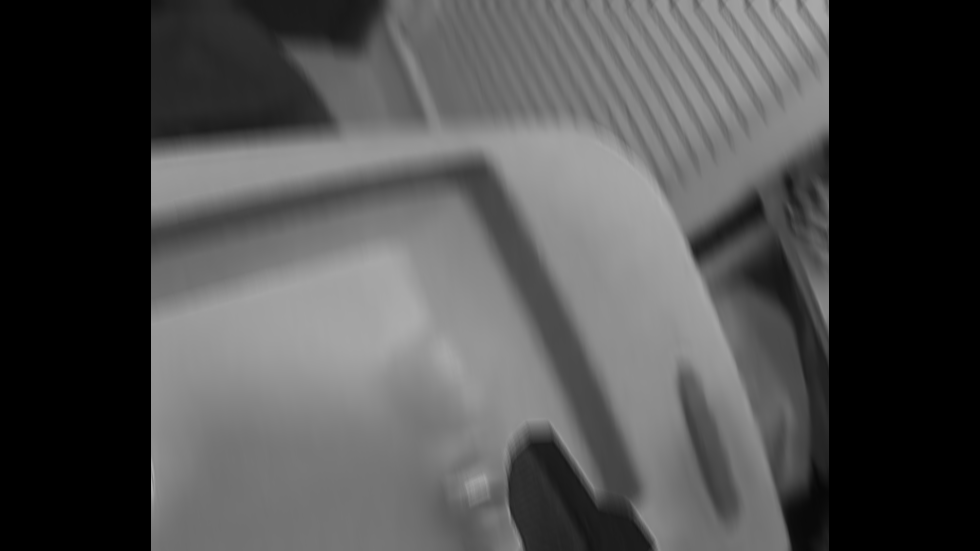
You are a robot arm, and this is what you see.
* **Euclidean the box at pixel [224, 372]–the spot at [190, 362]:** 0.5 inches
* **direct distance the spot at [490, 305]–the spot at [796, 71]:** 19.2 inches
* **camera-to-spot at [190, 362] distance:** 7.6 inches
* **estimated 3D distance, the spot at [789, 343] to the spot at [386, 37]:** 31.3 inches
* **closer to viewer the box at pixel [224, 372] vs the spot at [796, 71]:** the box at pixel [224, 372]
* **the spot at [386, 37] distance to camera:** 41.7 inches
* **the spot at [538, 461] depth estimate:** 4.0 inches
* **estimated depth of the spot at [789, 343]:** 29.5 inches
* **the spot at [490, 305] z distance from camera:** 9.5 inches
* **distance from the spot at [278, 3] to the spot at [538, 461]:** 39.4 inches
